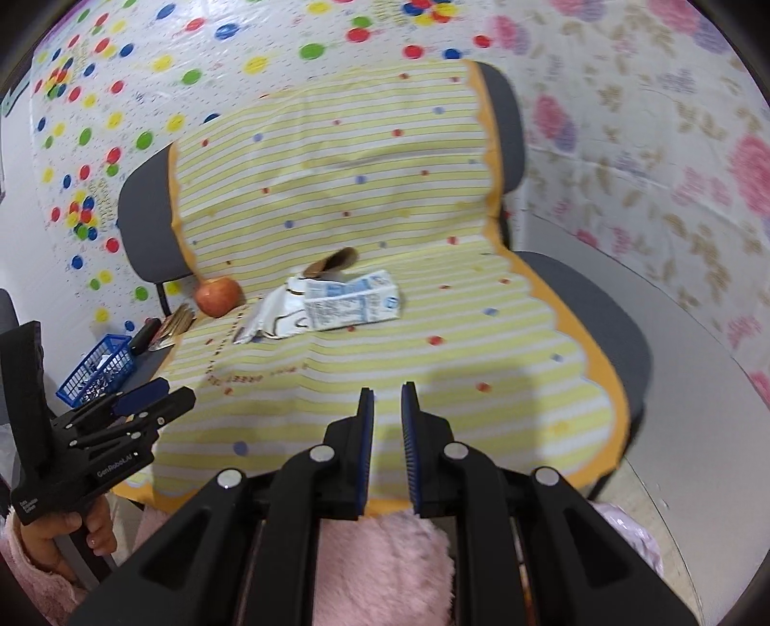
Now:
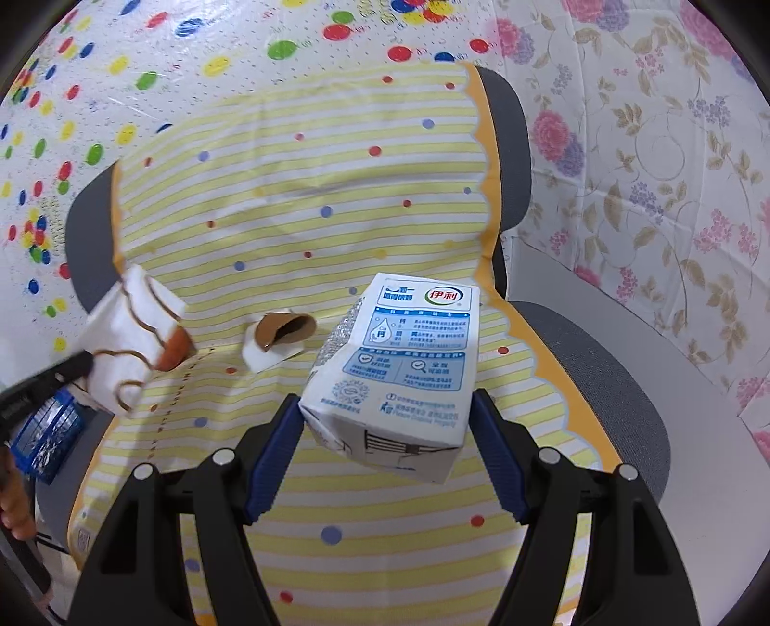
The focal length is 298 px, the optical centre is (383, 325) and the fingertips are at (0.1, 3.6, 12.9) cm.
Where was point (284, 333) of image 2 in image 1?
[331, 266]
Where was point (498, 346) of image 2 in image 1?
[501, 278]
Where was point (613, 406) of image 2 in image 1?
[594, 315]
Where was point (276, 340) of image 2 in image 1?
[325, 270]
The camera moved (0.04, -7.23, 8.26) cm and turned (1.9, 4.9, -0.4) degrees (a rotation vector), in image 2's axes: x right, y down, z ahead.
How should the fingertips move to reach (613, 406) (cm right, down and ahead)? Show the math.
Match in image 1: (594, 315)
Lens distortion: too large to triangulate
Estimated depth ≈ 20.5 cm
Right of the camera ≈ 21.0 cm
Down from the camera ≈ 7.4 cm
From the fingertips = (right, down, depth) - fingertips = (21.0, 7.4, 20.5) - (0.1, 3.6, 12.9) = (20.9, 3.8, 7.6) cm
Would the fingertips close on that exact spot? no
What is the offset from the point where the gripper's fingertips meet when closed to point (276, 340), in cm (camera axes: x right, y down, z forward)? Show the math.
Match in image 1: (325, 270)
Lens distortion: small
Without the rotation = (325, 270) rotated by (-1.9, -4.9, 0.4) degrees = (299, 279)
Shift in y = 279 - 340 = -61 px
Pixels from centre = 279 - 325 = -46 px
Depth = (focal length * move down - pixels from centre * move ahead) / shift = (298 * (-7.23) - (-46) * 8.26) / (-61) = (-2154.54 - (-379.96)) / (-61) = -1774.58 / (-61) = 29.1 cm
Right of the camera ≈ -11.0 cm
Down from the camera ≈ 1.5 cm
From the fingertips = (right, down, depth) - fingertips = (-11.0, 1.5, 29.1) - (0.1, 3.6, 12.9) = (-11.1, -2.1, 16.2) cm
Would the fingertips close on that exact spot? no
